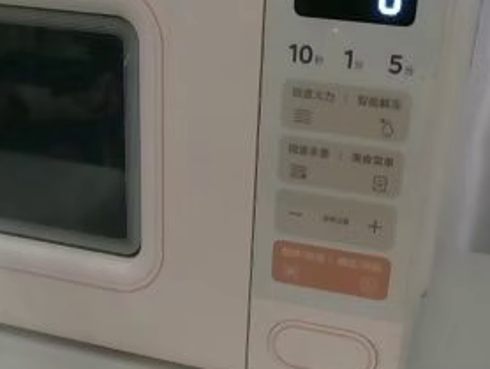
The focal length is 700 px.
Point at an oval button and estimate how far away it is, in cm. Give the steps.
Position in the image: (325, 346)
Opposite edges: (268, 339), (375, 361)
Size in the image = √((375 − 268)² + (361 − 339)²) = 109 px
Actual size ≈ 5.6 cm
Depth = focal length × actual size ÷ size in the image = 700 × 5.6 ÷ 109 = 36.0 cm
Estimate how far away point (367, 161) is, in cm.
31.6
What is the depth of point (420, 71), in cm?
29.6
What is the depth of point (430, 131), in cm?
30.5
